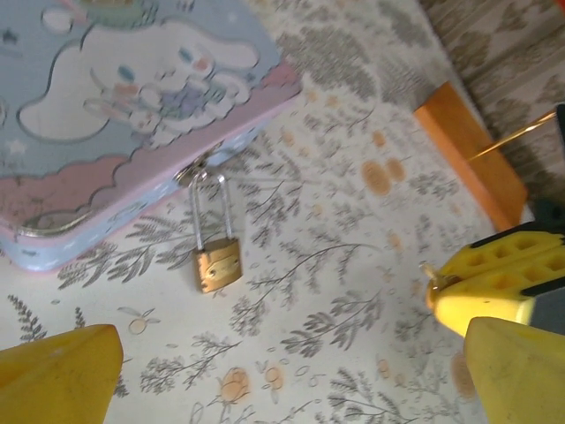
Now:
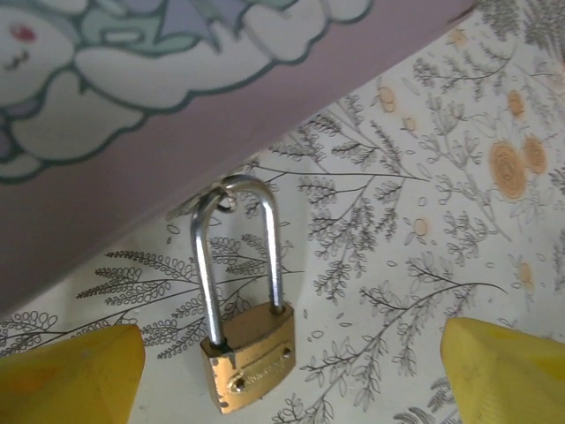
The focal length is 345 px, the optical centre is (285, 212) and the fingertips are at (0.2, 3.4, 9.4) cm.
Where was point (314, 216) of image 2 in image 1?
[248, 202]
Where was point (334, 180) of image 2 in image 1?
[258, 183]
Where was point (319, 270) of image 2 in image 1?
[253, 231]
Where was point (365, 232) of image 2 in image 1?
[279, 212]
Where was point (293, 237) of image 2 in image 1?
[236, 212]
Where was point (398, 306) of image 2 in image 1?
[305, 254]
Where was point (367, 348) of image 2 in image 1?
[287, 275]
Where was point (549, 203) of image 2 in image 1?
[410, 198]
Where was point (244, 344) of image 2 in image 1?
[213, 249]
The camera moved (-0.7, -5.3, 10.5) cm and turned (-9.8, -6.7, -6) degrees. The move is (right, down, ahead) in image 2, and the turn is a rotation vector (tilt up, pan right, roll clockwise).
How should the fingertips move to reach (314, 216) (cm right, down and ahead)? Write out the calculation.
In image 1: (248, 202)
Lens distortion: small
Without the rotation = (248, 202) rotated by (9.8, 6.7, 6) degrees = (293, 141)
Parallax in y = 141 - 216 = -75 px
Pixels from centre = 141 - 212 = -71 px
Depth = (focal length × move down - pixels from centre × move ahead) / parallax = (345 × (-5.3) - (-71) × 10.5) / (-75) = (-1828.5 - (-745.5)) / (-75) = -1083 / (-75) = 14.4 cm
Right of the camera = (x - centre x) × depth / focal length = (314 - 285) × 14.4 / 345 = 1.2 cm
Down from the camera = (y - centre y) × depth / focal length = (216 - 212) × 14.4 / 345 = 0.2 cm
From the fingertips = (right, down, depth) - fingertips = (1.2, 0.2, 14.4) - (0.2, 3.4, 9.4) = (1.0, -3.2, 5.0) cm
Between the fingers? no
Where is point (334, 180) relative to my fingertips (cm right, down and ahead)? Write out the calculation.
In image 1: (258, 183)
Lens distortion: small
Without the rotation = (258, 183) rotated by (9.8, 6.7, 6) degrees = (305, 122)
Parallax in y = 122 - 180 = -58 px
Pixels from centre = 122 - 212 = -90 px
Depth = (focal length × move down - pixels from centre × move ahead) / parallax = (345 × (-5.3) - (-90) × 10.5) / (-58) = (-1828.5 - (-945)) / (-58) = -883.5 / (-58) = 15.2 cm
Right of the camera = (x - centre x) × depth / focal length = (334 - 285) × 15.2 / 345 = 2.2 cm
Down from the camera = (y - centre y) × depth / focal length = (180 - 212) × 15.2 / 345 = -1.4 cm
From the fingertips = (right, down, depth) - fingertips = (2.2, -1.4, 15.2) - (0.2, 3.4, 9.4) = (2.0, -4.8, 5.8) cm
Between the fingers? no
